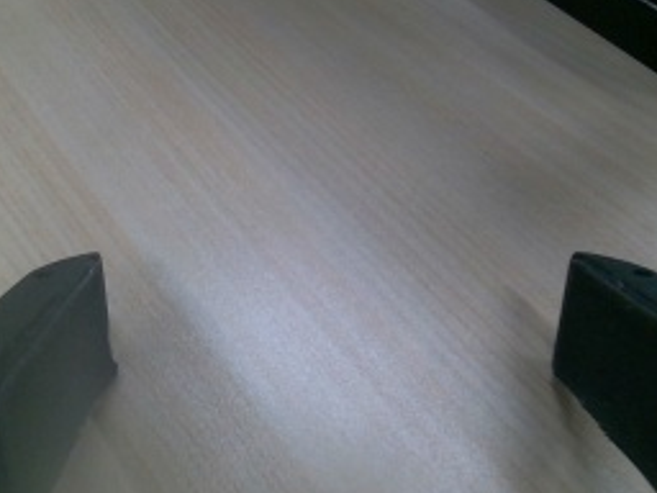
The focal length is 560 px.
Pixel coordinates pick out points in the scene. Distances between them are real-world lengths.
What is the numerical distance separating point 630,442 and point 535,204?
0.185 feet

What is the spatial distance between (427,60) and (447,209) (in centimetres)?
4.4

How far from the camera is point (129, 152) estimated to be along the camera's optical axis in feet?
0.402

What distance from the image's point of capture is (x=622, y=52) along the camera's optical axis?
0.145 m

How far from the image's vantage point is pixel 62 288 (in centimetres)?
7.3

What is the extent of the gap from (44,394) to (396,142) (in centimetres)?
9.0

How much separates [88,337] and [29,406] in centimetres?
1.9

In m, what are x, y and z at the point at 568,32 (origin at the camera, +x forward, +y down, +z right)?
(0.147, -0.055, 0.061)

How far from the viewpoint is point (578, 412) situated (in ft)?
0.329

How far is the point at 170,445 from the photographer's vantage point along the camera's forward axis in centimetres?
9.3

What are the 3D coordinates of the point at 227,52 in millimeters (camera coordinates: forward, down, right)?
(139, -49, -26)

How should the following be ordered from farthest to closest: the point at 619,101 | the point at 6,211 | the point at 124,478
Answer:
1. the point at 619,101
2. the point at 6,211
3. the point at 124,478

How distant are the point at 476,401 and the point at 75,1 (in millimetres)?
141

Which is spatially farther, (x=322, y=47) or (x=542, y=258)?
(x=322, y=47)

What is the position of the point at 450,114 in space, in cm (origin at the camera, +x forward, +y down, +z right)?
(13.3, -3.1, 2.8)

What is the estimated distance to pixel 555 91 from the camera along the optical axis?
0.138 meters

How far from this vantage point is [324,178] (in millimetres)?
122

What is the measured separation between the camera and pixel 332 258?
0.369 feet

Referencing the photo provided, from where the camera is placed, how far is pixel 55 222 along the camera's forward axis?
0.113m

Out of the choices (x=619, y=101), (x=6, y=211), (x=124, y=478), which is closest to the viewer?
(x=124, y=478)

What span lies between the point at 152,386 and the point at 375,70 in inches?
3.55

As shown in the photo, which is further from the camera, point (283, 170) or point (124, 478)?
point (283, 170)

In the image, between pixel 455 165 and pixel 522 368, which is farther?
pixel 455 165
